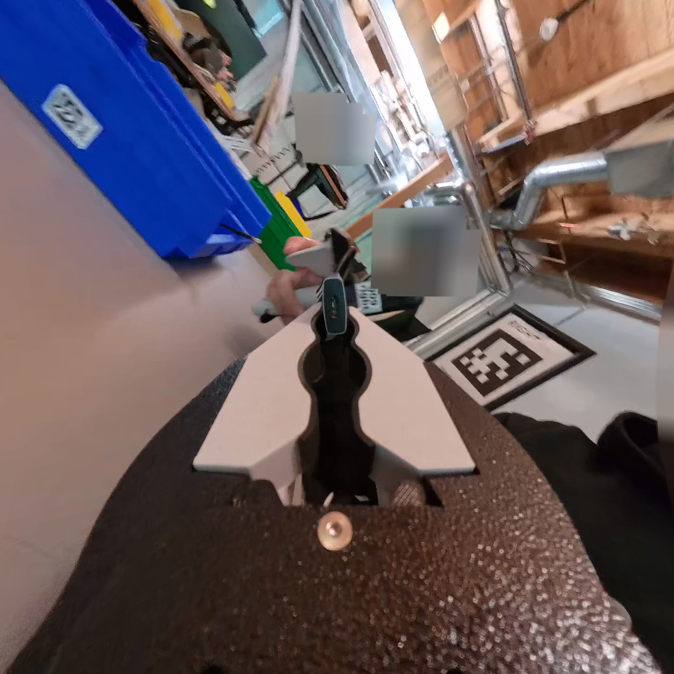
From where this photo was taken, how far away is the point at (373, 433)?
~2.8 inches.
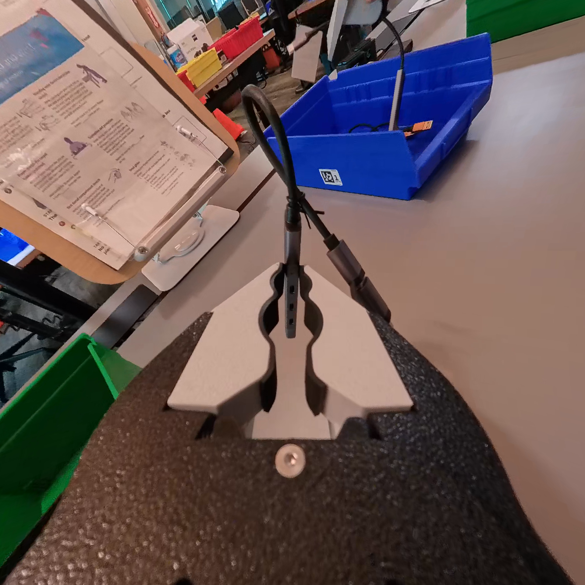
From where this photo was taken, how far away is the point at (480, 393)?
~7.8 inches.
